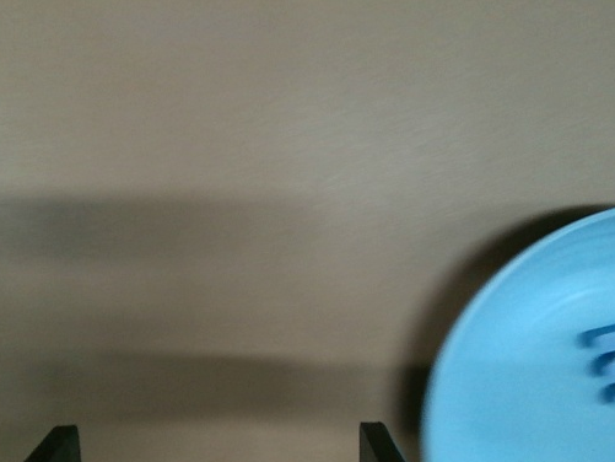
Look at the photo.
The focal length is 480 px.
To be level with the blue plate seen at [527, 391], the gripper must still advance 5.7 centimetres.
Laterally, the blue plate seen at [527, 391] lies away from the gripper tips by 14.2 centimetres right.
